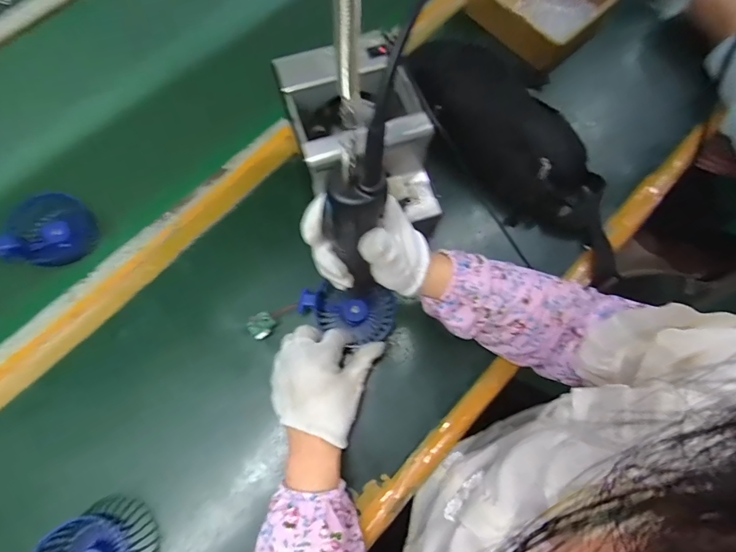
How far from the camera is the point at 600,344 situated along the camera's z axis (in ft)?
1.04

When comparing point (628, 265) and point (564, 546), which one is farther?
point (628, 265)

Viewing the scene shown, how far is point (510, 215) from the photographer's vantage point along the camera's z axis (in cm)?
48.3

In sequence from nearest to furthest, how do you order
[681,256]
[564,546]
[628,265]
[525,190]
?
1. [564,546]
2. [525,190]
3. [681,256]
4. [628,265]

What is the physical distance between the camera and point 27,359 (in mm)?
444

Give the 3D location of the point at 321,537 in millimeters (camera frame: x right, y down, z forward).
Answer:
(-40, 226, 348)

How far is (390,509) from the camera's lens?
1.336 ft

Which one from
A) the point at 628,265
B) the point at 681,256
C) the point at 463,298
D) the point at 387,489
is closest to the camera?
the point at 463,298

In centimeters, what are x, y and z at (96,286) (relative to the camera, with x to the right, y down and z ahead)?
(-32.0, 1.3, 47.4)

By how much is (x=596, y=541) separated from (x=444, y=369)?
0.732ft

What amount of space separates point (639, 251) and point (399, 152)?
668 mm

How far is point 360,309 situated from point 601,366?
0.24m

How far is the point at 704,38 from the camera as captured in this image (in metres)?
0.40

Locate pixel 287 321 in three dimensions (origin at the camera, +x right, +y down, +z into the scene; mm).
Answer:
(-93, 52, 466)

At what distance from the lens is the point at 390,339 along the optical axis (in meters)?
0.46

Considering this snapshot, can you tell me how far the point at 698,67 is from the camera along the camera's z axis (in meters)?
0.43

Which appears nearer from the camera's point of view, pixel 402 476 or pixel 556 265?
pixel 402 476

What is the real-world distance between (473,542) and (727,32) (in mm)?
470

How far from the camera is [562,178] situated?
471mm

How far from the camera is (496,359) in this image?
0.45 metres

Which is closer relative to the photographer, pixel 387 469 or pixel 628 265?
pixel 387 469

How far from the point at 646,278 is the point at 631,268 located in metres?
0.09

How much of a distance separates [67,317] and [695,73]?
2.474 feet
